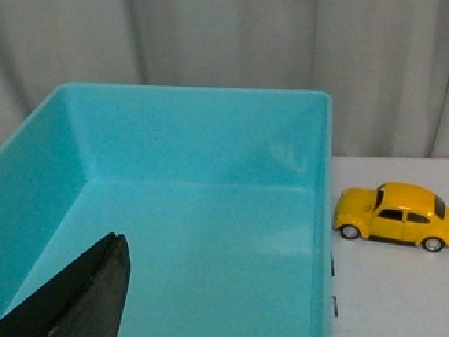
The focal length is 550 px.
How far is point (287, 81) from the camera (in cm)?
52.8
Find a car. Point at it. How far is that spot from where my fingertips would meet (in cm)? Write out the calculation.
Where the fingertips would meet: at (340, 237), depth: about 10.2 cm
Car: at (404, 213), depth: about 44.4 cm
Forward = object depth - fingertip depth = 44.4 - 10.2 = 34.2 cm
Right of the fingertips: about 8.2 cm
Down from the fingertips: about 5.3 cm
Total distance = sqrt(forward^2 + right^2 + down^2) = sqrt(34.2^2 + 8.2^2 + 5.3^2) = 35.6 cm
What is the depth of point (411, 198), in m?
0.452
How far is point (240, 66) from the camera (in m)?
0.515
